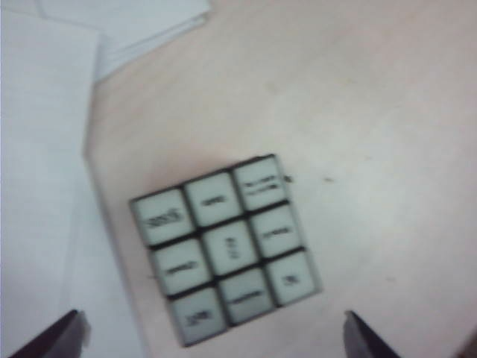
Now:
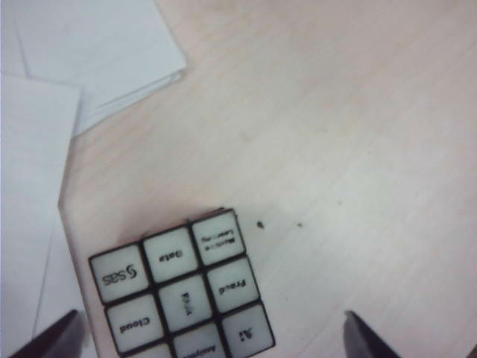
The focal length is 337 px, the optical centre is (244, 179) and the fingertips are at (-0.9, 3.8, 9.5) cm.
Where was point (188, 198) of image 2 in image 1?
[216, 151]
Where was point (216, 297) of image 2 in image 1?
[260, 242]
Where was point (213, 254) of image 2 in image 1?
[256, 200]
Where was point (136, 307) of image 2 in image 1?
[182, 251]
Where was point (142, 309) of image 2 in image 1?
[188, 253]
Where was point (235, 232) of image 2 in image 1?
[277, 178]
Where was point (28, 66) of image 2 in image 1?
[41, 5]
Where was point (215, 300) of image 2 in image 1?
[260, 246]
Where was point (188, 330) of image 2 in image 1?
[234, 274]
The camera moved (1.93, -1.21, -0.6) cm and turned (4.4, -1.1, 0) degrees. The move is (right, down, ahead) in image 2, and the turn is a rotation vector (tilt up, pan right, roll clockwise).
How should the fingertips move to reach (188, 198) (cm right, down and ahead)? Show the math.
Match in image 1: (216, 151)
Lens distortion: small
With the camera's turn undone = (216, 151) rotated by (-4.4, 1.1, 0) degrees = (223, 177)
Parallax in x = 223 - 188 = 35 px
Pixels from centre = 223 - 244 = -21 px
Depth = (focal length * move right - pixels from centre * move ahead) / parallax = (337 * 1.93 - (-21) * (-0.6)) / 35 = (650.41 - 12.6) / 35 = 637.81 / 35 = 18.2 cm
Right of the camera = (x - centre x) * depth / focal length = (188 - 244) * 18.2 / 337 = -3.0 cm
Down from the camera = (y - centre y) * depth / focal length = (198 - 179) * 18.2 / 337 = 1.0 cm
From the fingertips = (right, down, depth) - fingertips = (-3.0, 1.0, 18.2) - (-0.9, 3.8, 9.5) = (-2.1, -2.8, 8.7) cm
Would the fingertips close on that exact spot? no
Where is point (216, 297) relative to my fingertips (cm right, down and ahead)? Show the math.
Match in image 1: (260, 242)
Lens distortion: small
With the camera's turn undone = (260, 242) rotated by (-4.4, 1.1, 0) degrees = (267, 269)
Parallax in x = 267 - 216 = 51 px
Pixels from centre = 267 - 244 = 23 px
Depth = (focal length * move right - pixels from centre * move ahead) / parallax = (337 * 1.93 - 23 * (-0.6)) / 51 = (650.41 - (-13.8)) / 51 = 664.21 / 51 = 13.0 cm
Right of the camera = (x - centre x) * depth / focal length = (216 - 244) * 13.0 / 337 = -1.1 cm
Down from the camera = (y - centre y) * depth / focal length = (297 - 179) * 13.0 / 337 = 4.6 cm
From the fingertips = (right, down, depth) - fingertips = (-1.1, 4.6, 13.0) - (-0.9, 3.8, 9.5) = (-0.2, 0.8, 3.5) cm
Would the fingertips close on that exact spot? no
